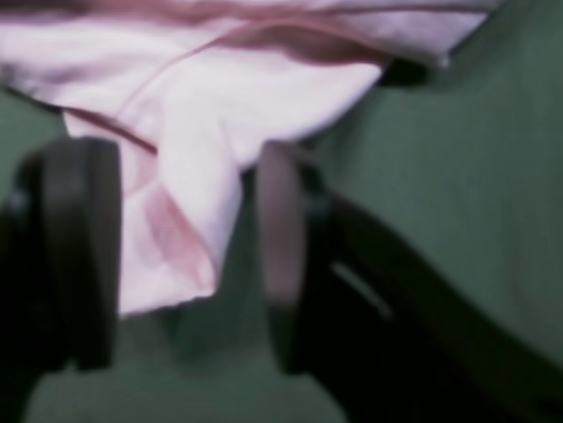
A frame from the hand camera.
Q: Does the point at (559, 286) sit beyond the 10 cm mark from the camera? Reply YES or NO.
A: YES
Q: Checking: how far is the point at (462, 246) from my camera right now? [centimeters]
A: 24.7 cm
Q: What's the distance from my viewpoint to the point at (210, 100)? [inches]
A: 8.1 in
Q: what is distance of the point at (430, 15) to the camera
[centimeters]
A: 22.9 cm
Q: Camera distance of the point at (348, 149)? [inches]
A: 9.5 in
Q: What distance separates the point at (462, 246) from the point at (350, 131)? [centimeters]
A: 6.7 cm
